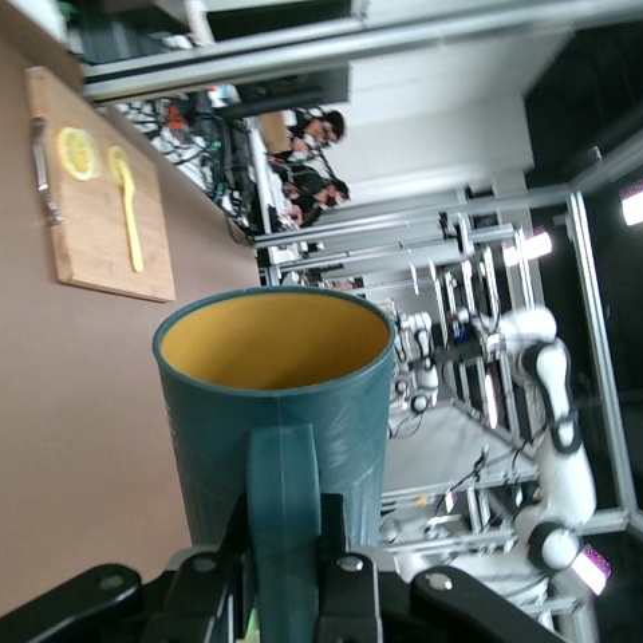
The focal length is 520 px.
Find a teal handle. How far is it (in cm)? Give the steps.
Position in the image: (284, 505)
Endpoints: (250, 536), (319, 532)
Apparent size = sqrt((319 - 250)^2 + (536 - 532)^2) = 69 px
Physical size: about 1.7 cm
Distance from the camera = focal length * physical size / apparent size = 520 * 1.7 / 69 = 12.8 cm
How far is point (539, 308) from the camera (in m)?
1.202
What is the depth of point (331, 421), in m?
0.145
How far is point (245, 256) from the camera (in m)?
1.661
